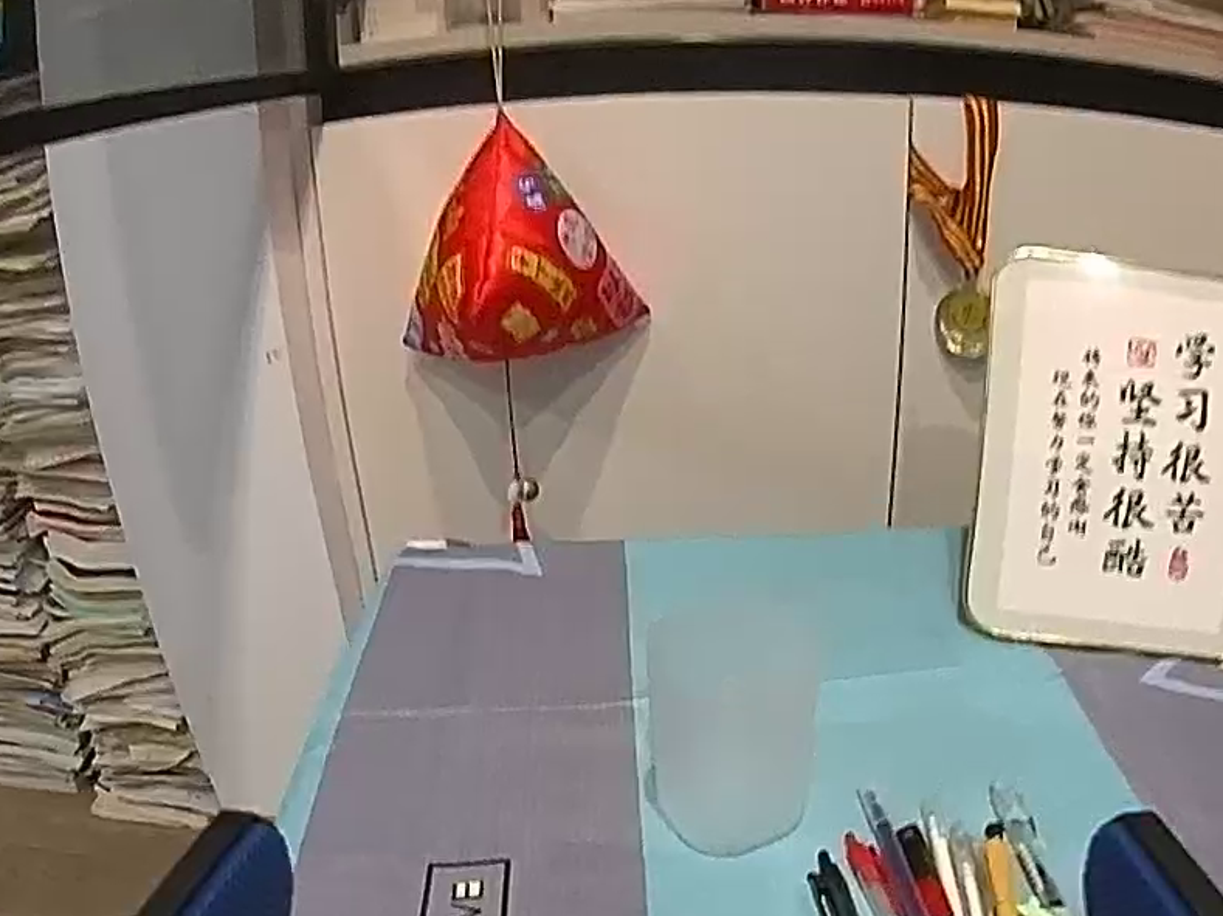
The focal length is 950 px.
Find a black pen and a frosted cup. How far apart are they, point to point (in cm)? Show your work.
Black pen: at (836, 910), depth ≈ 38.6 cm
Frosted cup: at (733, 778), depth ≈ 40.1 cm
Gap across the image ≈ 7.2 cm
Depth gap = 40.1 − 38.6 = 1.5 cm
Total distance = √(gap across the image² + depth gap²) = √(7.2² + 1.5²) = 7.4 cm
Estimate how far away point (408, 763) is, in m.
0.475
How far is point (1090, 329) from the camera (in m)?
0.544
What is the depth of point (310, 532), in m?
0.841
